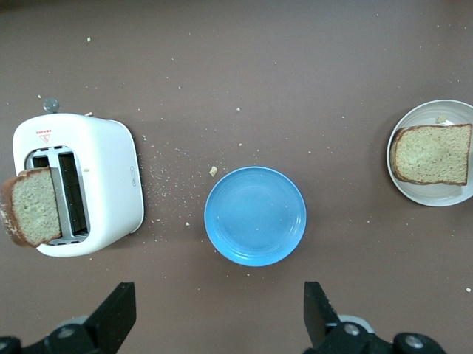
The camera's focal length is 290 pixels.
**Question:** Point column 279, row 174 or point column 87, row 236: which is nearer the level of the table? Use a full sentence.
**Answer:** Of point column 279, row 174 and point column 87, row 236, point column 279, row 174 is lower.

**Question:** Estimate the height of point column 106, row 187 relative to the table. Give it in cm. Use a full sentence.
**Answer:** Measured up from the table, point column 106, row 187 is at 14.3 centimeters.

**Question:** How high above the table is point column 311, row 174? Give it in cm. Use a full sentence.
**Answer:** Measured up from the table, point column 311, row 174 is at 0.0 centimeters.

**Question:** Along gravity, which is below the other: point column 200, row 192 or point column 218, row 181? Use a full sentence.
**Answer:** Of point column 200, row 192 and point column 218, row 181, point column 200, row 192 is lower.

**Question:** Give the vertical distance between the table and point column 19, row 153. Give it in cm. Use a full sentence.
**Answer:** Measured up from the table, point column 19, row 153 is at 16.2 centimeters.

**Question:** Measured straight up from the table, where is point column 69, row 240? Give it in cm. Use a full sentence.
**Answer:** Measured up from the table, point column 69, row 240 is at 15.9 centimeters.

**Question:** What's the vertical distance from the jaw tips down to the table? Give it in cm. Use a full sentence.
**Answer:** To bring its tips level with the table, the hand must descend 41.2 centimeters.

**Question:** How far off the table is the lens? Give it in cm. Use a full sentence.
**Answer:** The camera is 56.9 centimeters above the table.

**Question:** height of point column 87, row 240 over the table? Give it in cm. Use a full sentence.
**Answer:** Point column 87, row 240 is 16.3 centimeters above the table.

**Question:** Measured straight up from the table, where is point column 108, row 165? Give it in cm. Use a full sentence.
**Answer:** Relative to the table, the height of point column 108, row 165 is 12.8 centimeters.

